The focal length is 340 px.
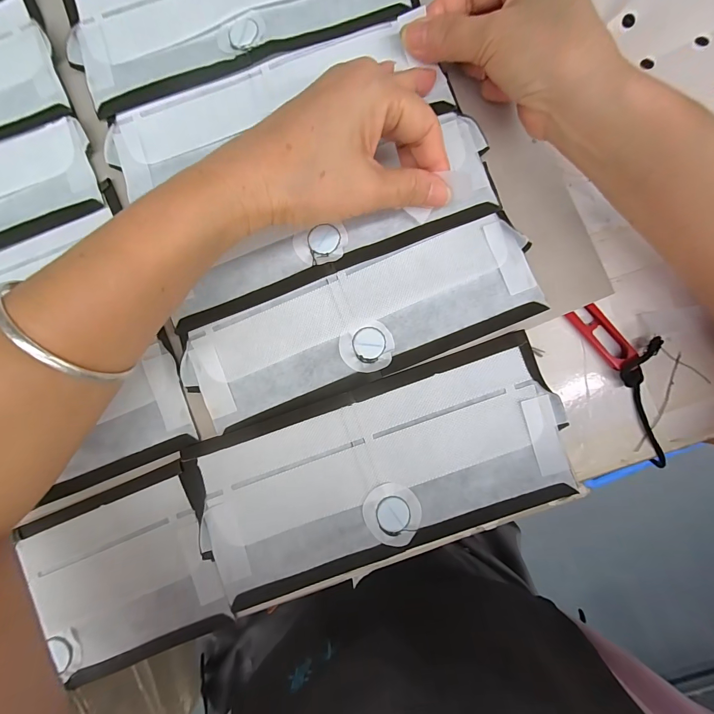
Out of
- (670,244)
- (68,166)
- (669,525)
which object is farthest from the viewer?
(669,525)

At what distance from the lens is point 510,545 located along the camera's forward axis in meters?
0.427

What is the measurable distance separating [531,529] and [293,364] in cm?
52.9

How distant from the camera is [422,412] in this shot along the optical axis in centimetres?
22.7

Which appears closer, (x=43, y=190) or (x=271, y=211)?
(x=271, y=211)

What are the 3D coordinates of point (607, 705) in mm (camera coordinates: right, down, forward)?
(134, 185, 182)

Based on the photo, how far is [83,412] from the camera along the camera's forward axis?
6.71 inches

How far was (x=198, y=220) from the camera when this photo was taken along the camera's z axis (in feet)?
0.506

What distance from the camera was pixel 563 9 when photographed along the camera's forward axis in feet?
0.584

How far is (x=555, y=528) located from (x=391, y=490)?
456 millimetres

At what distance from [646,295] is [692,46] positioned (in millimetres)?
186

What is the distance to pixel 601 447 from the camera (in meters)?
0.246

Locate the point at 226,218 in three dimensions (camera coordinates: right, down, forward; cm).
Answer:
(-6.1, -6.5, 15.9)

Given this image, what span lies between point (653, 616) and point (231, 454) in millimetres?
537

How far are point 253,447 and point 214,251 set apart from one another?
127mm

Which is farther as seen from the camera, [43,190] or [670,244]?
[43,190]

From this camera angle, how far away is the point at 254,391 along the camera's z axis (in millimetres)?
234

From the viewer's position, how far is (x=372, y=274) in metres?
0.232

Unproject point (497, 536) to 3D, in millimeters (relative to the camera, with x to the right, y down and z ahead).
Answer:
(177, 226, 431)

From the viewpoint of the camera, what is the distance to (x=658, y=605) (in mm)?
410

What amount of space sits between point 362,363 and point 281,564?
0.458 feet

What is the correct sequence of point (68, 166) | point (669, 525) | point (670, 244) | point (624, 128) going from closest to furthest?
1. point (624, 128)
2. point (670, 244)
3. point (68, 166)
4. point (669, 525)

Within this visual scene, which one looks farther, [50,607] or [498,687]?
[50,607]
